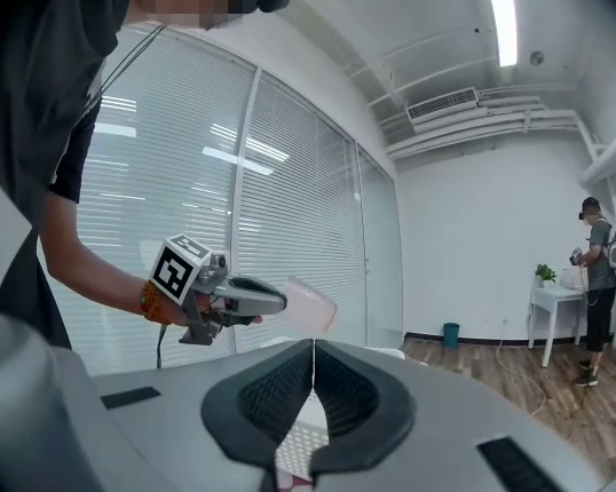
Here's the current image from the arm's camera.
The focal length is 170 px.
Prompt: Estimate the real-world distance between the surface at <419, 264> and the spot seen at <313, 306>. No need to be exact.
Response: Looks like 94 inches.

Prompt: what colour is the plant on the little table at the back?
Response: green

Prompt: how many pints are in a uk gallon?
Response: there are 8 pints in a uk gallon.

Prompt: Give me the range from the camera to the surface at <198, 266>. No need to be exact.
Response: It's roughly 8 inches from the lens.

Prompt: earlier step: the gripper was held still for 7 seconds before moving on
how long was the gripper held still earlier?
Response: 7 seconds

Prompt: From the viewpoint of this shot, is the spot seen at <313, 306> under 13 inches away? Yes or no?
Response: yes

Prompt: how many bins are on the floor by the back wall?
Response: just one

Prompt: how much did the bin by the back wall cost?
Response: can't tell from the photo

